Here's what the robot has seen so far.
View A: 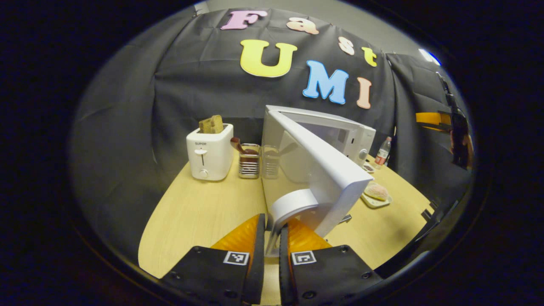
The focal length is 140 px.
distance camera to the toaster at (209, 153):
0.383 m.
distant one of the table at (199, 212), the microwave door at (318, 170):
The table.
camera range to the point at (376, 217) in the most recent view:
0.312 m.
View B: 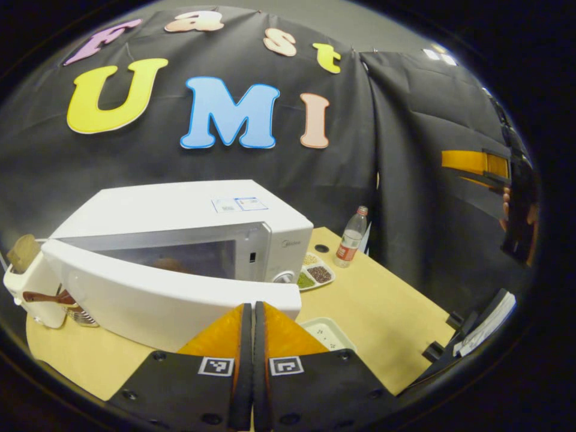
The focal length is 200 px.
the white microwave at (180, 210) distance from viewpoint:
0.278 m.
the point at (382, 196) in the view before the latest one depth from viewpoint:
0.400 m.
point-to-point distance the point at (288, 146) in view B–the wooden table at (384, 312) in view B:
0.734 m.
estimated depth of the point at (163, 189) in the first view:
0.699 m.
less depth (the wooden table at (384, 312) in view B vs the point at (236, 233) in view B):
The point at (236, 233) in view B.
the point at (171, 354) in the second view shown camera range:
0.053 m.
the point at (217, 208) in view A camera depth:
0.333 m.
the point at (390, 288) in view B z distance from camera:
0.537 m.
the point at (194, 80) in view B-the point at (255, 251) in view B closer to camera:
The point at (255, 251) in view B.
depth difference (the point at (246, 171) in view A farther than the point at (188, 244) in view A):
0.278 m.
